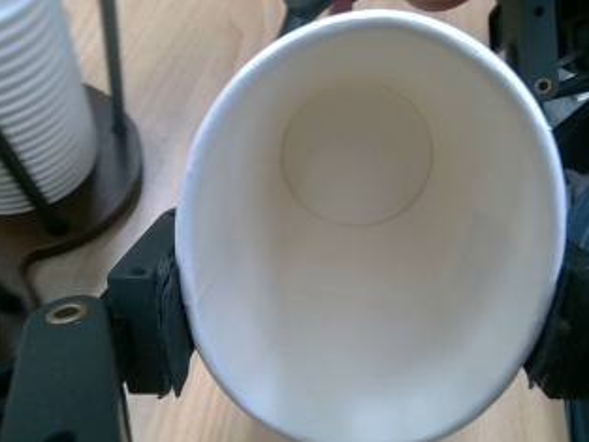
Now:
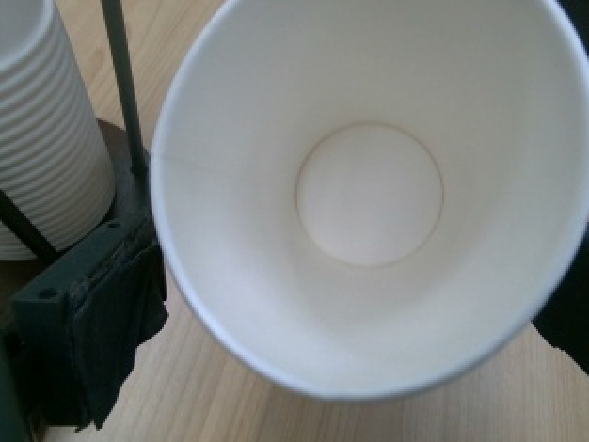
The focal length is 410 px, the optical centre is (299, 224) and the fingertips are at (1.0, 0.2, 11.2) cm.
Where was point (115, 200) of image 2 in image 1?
[99, 156]
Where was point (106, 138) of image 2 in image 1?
[90, 97]
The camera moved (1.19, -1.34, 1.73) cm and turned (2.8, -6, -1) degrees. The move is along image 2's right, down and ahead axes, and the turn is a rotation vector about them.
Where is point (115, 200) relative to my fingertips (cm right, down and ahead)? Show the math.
Match in image 1: (99, 156)
Lens distortion: small
Corrected for the turn = (99, 156) rotated by (-2.8, 6, 1) degrees = (152, 176)
Parallax in x = 152 - 115 = 37 px
Pixels from centre = 152 - 299 = -147 px
Depth = (focal length * move right - pixels from centre * move ahead) / parallax = (410 * 1.19 - (-147) * 1.73) / 37 = (487.9 - (-254.31)) / 37 = 742.21 / 37 = 20.1 cm
Right of the camera = (x - centre x) * depth / focal length = (115 - 299) * 20.1 / 410 = -9.0 cm
Down from the camera = (y - centre y) * depth / focal length = (200 - 224) * 20.1 / 410 = -1.2 cm
From the fingertips = (right, down, depth) - fingertips = (-9.0, -1.2, 20.1) - (1.0, 0.2, 11.2) = (-10.0, -1.4, 8.9) cm
Between the fingers? no
